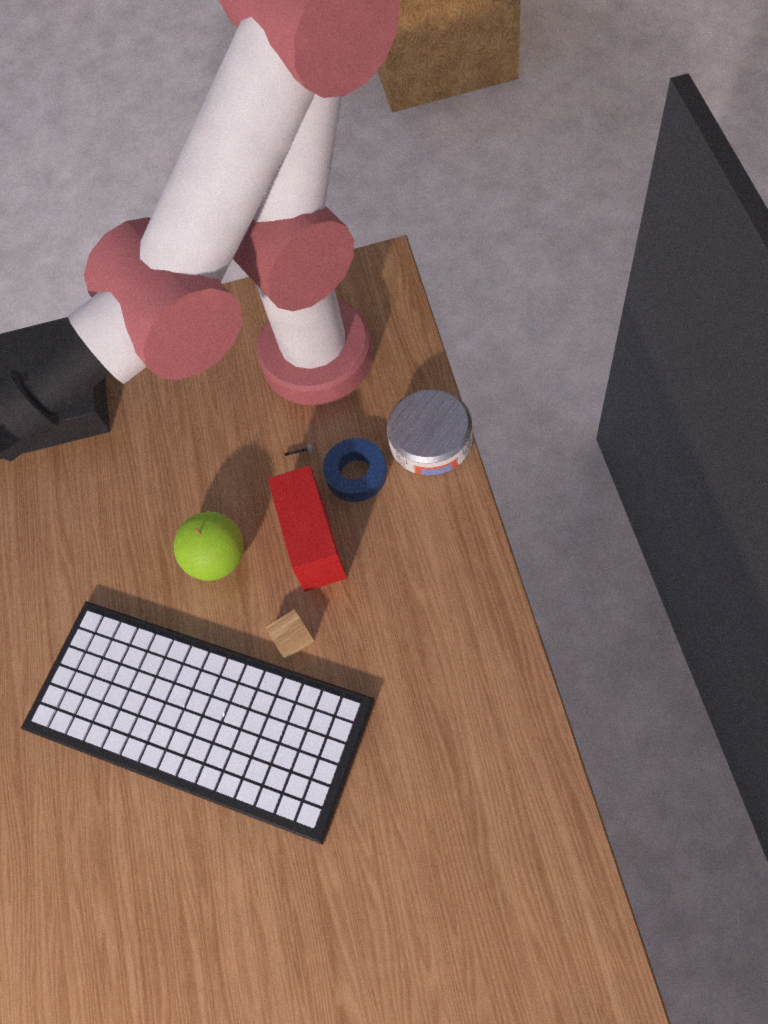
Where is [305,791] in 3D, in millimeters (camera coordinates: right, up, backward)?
(-67, -240, -776)

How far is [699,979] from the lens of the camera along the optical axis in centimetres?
126.1

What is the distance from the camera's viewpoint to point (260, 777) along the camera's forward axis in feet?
2.567

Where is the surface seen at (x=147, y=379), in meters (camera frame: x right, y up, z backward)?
(-0.261, 0.146, -0.997)

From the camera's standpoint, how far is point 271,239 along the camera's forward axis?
75.6cm

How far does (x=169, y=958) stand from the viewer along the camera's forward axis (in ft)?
2.444

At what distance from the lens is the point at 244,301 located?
102.9 centimetres

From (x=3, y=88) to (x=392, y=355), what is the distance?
1797 mm

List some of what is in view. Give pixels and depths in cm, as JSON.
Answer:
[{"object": "can", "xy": [430, 432], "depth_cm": 88.9}]

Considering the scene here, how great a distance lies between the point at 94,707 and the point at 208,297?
386mm

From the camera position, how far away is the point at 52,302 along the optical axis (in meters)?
1.916

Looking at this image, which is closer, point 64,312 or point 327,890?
point 327,890

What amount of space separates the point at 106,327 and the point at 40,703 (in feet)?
1.171

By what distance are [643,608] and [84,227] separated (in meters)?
1.438

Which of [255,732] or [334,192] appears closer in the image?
[255,732]

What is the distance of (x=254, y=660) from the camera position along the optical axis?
0.831 metres

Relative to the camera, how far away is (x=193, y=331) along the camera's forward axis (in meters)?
0.735

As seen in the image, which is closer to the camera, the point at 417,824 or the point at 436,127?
the point at 417,824
